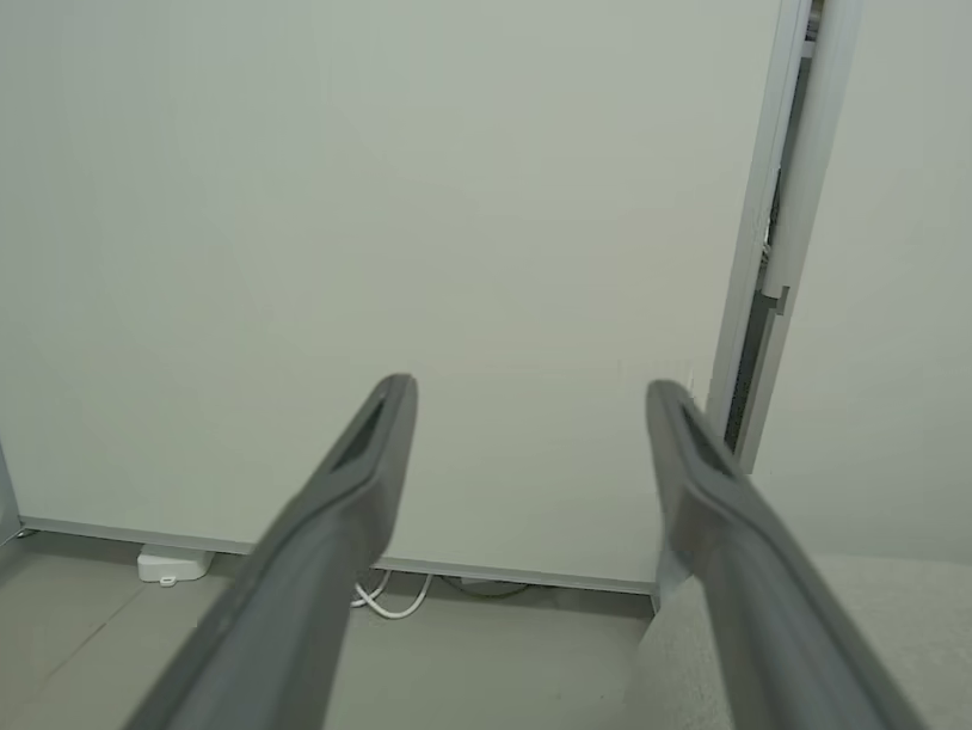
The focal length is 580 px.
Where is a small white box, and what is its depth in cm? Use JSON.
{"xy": [166, 564], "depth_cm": 84.6}
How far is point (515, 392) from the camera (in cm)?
72.4
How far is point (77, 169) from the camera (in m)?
0.659
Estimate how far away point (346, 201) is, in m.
0.656
